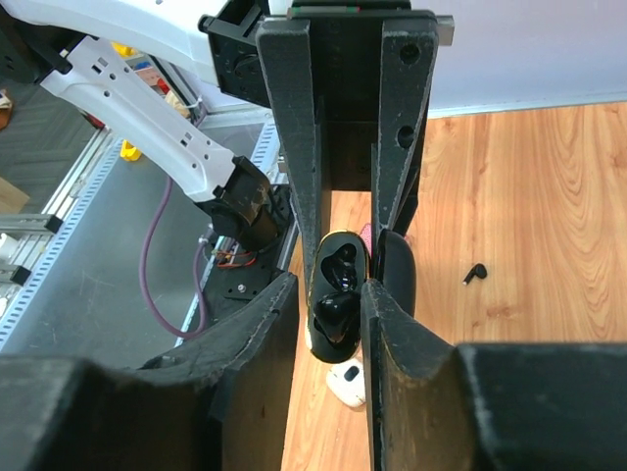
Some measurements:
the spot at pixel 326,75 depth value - 18 cm
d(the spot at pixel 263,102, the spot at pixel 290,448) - 37 cm
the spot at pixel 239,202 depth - 52 cm
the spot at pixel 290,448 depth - 47 cm
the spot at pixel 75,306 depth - 71 cm
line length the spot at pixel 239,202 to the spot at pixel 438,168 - 29 cm
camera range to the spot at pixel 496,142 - 59 cm
